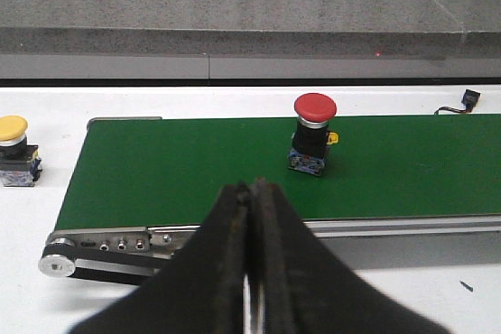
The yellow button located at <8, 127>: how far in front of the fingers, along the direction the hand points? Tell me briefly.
Around 333 millimeters to go.
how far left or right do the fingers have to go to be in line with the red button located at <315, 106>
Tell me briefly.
Probably 65 millimeters to the right.
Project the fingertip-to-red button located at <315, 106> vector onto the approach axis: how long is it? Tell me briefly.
Around 282 millimeters to go.
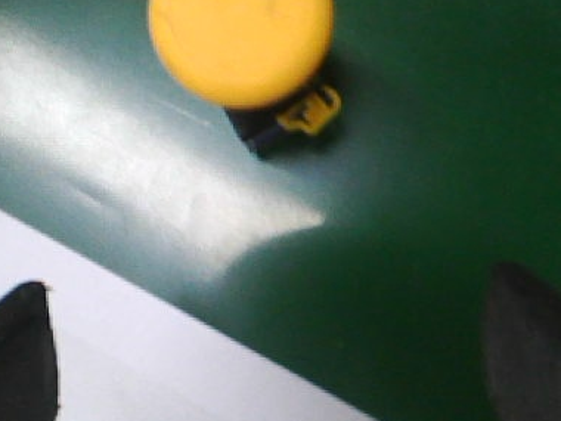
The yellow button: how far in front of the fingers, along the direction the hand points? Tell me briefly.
Around 36 millimeters to go.
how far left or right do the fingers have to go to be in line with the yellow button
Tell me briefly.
Probably 6 millimeters to the left.
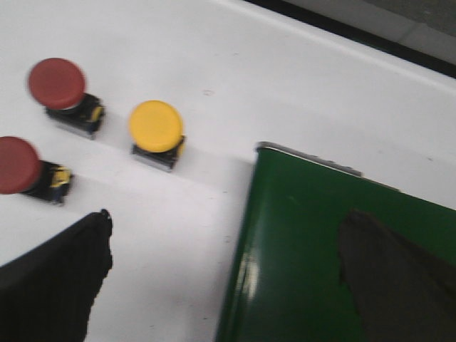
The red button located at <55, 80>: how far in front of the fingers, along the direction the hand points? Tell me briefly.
Around 150 millimeters to go.
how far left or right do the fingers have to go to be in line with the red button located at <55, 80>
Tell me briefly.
Probably 116 millimeters to the left.
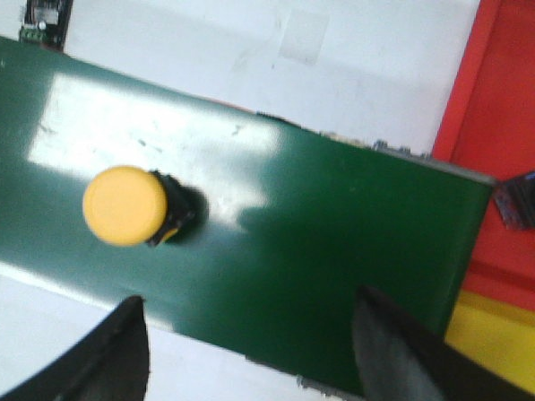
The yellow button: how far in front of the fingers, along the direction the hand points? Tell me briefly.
Around 106 millimeters to go.
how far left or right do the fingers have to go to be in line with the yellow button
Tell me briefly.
Probably 61 millimeters to the left.
